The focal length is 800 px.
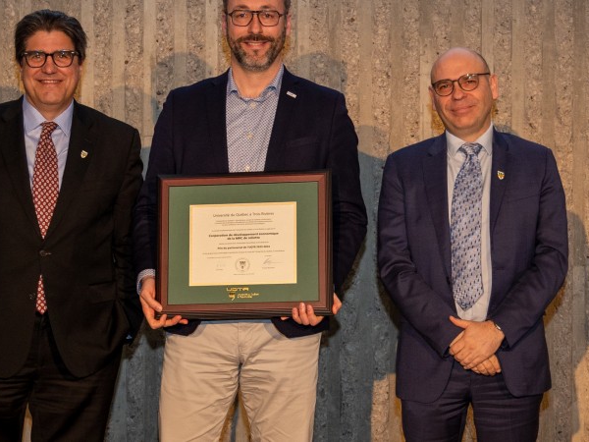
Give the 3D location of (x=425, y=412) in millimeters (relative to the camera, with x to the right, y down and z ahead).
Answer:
(417, 610, 2582)

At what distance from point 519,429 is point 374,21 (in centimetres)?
193

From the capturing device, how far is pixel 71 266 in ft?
8.43

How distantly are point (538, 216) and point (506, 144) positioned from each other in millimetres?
262

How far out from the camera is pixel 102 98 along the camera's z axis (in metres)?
3.59

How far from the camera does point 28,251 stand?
2.54m

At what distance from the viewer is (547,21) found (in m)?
3.71

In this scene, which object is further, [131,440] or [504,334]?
[131,440]

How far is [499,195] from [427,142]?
12.7 inches

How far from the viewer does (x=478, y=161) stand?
2711 millimetres

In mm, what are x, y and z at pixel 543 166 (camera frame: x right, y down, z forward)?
(818, -180, 2691)

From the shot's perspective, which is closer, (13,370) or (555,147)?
(13,370)

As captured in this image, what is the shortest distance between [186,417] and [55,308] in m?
0.55

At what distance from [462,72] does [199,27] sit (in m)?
1.40

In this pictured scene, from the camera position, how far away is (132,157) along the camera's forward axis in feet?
9.07

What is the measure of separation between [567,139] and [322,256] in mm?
1836

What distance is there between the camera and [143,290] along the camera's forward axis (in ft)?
8.24

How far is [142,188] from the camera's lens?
8.78ft

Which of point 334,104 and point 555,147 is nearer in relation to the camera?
point 334,104

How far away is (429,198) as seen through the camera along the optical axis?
2.67 metres

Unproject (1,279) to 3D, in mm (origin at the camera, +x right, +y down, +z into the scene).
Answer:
(-952, 190, 2538)
